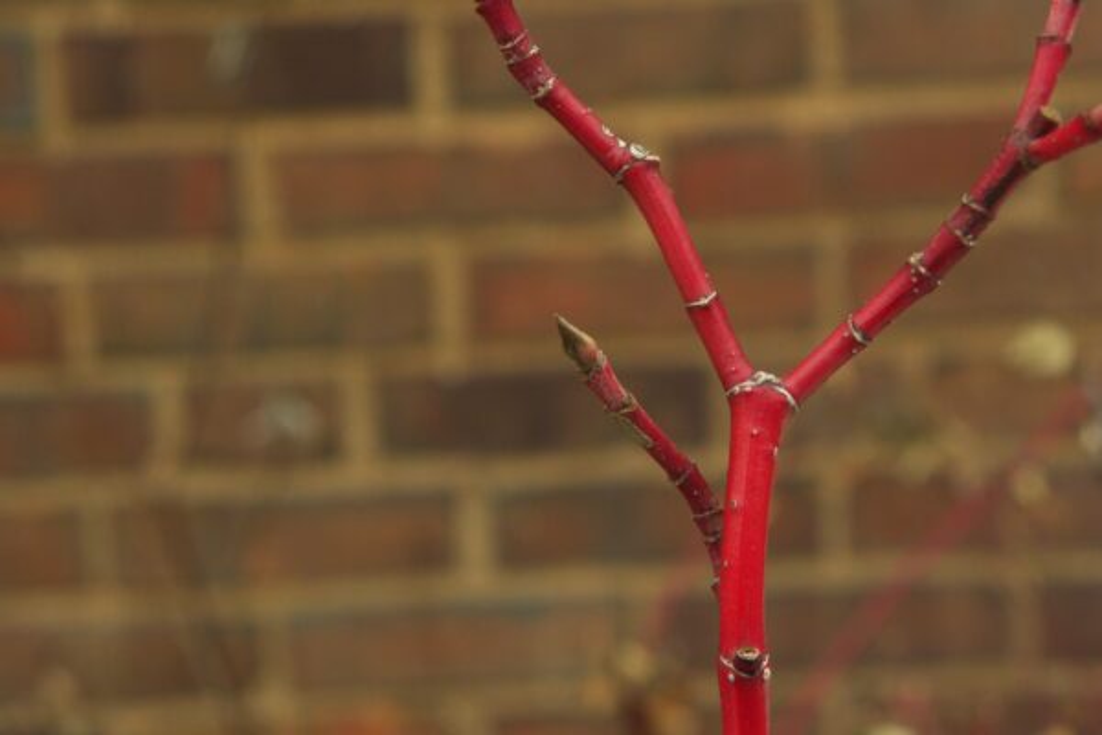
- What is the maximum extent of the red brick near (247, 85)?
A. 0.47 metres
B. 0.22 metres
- B. 0.22 metres
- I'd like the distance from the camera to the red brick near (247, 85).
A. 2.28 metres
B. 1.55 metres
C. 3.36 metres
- B. 1.55 metres
